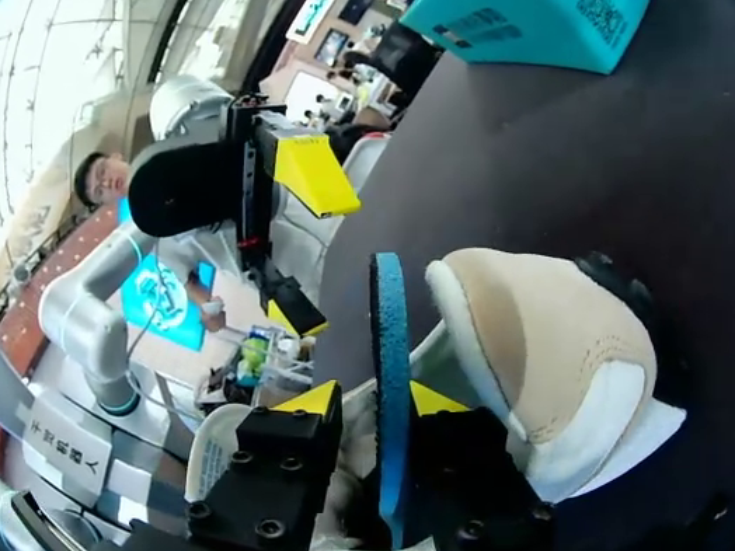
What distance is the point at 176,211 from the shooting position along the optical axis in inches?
6.62

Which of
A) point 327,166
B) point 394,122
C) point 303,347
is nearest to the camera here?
point 327,166

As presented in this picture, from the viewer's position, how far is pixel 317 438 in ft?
0.238

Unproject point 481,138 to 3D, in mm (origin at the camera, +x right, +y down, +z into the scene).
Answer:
(132, -160, 298)

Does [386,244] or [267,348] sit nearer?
[386,244]

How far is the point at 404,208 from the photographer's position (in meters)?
0.447

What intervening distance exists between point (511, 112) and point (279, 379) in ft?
6.987

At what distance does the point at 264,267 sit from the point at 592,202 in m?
0.229

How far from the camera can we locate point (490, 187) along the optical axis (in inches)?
10.16

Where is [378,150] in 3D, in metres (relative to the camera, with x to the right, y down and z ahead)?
(0.045, -0.556, 1.235)

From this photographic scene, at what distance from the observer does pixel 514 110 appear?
0.250 meters

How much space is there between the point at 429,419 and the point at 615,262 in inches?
5.28

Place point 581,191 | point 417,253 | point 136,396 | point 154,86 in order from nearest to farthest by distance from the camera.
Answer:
point 581,191 → point 417,253 → point 136,396 → point 154,86

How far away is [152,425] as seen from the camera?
0.472m

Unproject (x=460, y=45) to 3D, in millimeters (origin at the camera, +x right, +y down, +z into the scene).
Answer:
(137, -344, 326)

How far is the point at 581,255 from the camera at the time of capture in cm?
14.5

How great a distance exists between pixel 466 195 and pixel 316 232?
2.191 feet

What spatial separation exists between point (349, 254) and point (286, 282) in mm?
456

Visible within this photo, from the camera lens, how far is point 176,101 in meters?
0.206

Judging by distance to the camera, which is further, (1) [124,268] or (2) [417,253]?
(1) [124,268]

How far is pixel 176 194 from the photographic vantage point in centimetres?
16.1

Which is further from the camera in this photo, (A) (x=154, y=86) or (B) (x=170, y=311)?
(A) (x=154, y=86)

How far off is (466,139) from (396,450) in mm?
358
